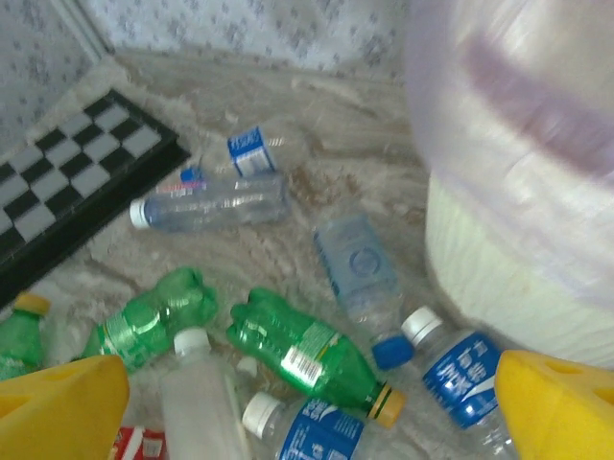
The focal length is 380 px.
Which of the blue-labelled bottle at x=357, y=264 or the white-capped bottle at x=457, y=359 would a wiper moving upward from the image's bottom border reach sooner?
the white-capped bottle
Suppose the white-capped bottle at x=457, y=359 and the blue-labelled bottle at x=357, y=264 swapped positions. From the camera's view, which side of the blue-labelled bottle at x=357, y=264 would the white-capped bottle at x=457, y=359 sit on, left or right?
left
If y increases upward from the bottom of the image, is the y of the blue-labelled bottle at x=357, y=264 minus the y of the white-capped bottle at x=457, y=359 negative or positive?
positive
